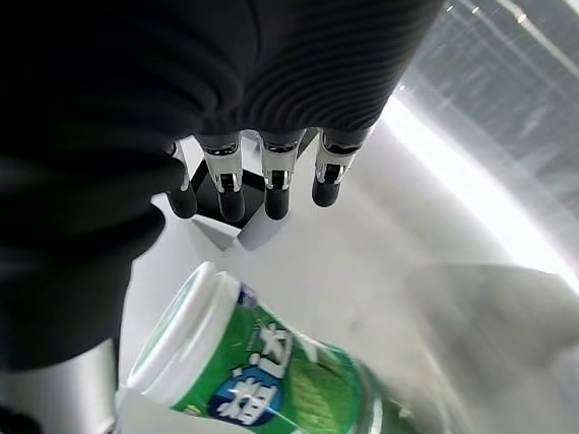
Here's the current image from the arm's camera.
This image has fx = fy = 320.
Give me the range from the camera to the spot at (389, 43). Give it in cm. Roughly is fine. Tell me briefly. From the viewpoint of this photo, the spot at (389, 43) is 7 cm away.
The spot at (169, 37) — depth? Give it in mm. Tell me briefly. The spot at (169, 37) has a depth from the camera of 48 mm.
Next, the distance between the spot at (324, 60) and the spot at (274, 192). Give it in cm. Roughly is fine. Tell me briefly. Measured in 3D, the distance from the spot at (324, 60) to the spot at (274, 192) is 10 cm.
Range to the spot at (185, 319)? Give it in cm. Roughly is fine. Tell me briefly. The spot at (185, 319) lies at roughly 10 cm from the camera.
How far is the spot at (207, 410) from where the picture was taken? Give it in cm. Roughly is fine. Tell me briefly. Seen from the camera, the spot at (207, 410) lies at a depth of 10 cm.
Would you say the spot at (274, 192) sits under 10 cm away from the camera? No
